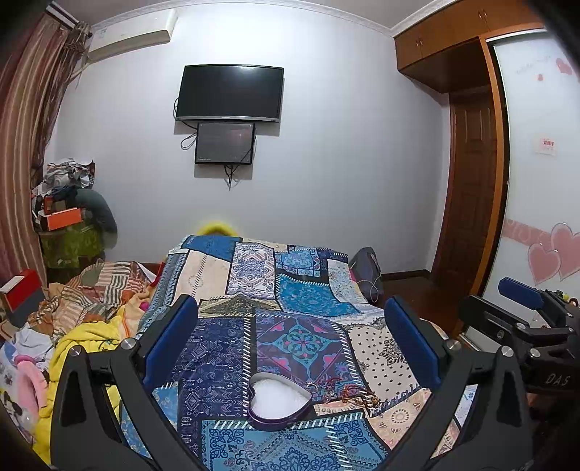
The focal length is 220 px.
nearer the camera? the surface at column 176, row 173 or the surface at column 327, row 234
surface at column 176, row 173
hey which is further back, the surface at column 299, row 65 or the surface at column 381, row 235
surface at column 381, row 235
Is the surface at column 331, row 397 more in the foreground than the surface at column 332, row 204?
Yes.
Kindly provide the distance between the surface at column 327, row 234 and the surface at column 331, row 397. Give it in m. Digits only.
1.52
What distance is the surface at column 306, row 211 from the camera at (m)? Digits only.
1.68
